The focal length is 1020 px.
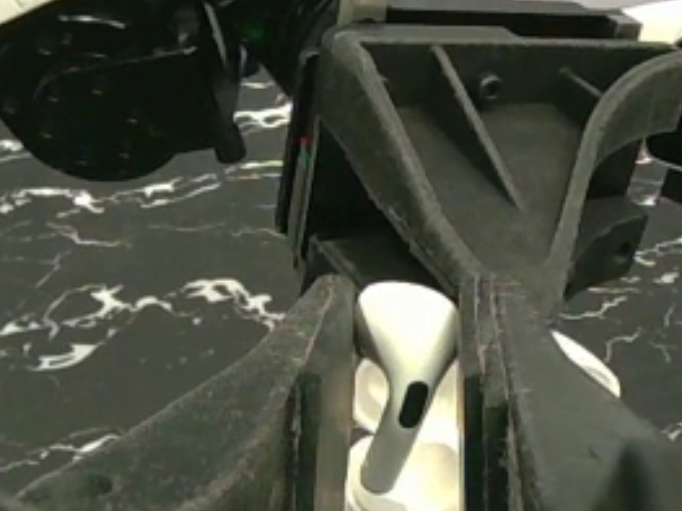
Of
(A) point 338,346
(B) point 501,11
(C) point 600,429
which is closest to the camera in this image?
(C) point 600,429

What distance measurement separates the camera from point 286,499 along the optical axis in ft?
0.23

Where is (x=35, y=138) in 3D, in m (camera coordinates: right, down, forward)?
(-0.093, -0.036, 0.324)

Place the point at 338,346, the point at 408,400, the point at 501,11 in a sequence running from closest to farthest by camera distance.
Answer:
the point at 338,346, the point at 408,400, the point at 501,11

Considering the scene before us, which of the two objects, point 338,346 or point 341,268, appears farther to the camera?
point 341,268

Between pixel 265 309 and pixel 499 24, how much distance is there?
276mm

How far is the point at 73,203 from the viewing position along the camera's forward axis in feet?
1.86

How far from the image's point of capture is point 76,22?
0.984ft

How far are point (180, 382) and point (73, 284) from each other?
89mm

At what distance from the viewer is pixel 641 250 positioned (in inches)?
20.82

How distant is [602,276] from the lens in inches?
10.66

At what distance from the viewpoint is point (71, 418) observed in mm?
452

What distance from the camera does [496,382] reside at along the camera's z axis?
0.10m

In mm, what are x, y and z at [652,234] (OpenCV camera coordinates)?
(168, -11, 538)

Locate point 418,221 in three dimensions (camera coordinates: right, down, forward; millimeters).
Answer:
(15, -6, 193)

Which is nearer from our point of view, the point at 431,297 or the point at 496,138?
the point at 431,297

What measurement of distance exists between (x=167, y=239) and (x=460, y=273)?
0.38 m

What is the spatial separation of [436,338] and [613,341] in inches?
13.88

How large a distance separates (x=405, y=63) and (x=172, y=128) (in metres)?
0.12

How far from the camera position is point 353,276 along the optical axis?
228 millimetres

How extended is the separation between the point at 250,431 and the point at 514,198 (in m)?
0.13

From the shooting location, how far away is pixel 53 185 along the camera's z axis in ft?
1.90
